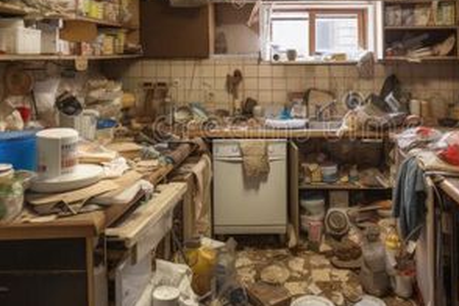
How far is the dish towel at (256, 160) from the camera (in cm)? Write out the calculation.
Edges: (254, 139), (254, 177)
Actual size ≈ 27.7 cm
Apparent size = 177 - 139 = 38 px
Focal length ≈ 470 px
Distance = focal length · actual size / apparent size = 470 · 27.7 / 38 = 342.6 cm
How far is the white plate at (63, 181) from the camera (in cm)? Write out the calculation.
Edges: (28, 188), (104, 169)
Actual size ≈ 27.3 cm
Apparent size = √((104 - 28)² + (188 - 169)²) = 78 px
Distance = focal length · actual size / apparent size = 470 · 27.3 / 78 = 164.5 cm
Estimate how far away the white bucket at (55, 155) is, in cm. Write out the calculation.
Edges: (57, 127), (57, 176)
Actual size ≈ 16.8 cm
Apparent size = 176 - 127 = 49 px
Distance = focal length · actual size / apparent size = 470 · 16.8 / 49 = 161.1 cm
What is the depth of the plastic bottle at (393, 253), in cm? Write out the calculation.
Edges: (392, 227), (392, 274)
Actual size ≈ 28.4 cm
Apparent size = 274 - 227 = 47 px
Distance = focal length · actual size / apparent size = 470 · 28.4 / 47 = 284.0 cm
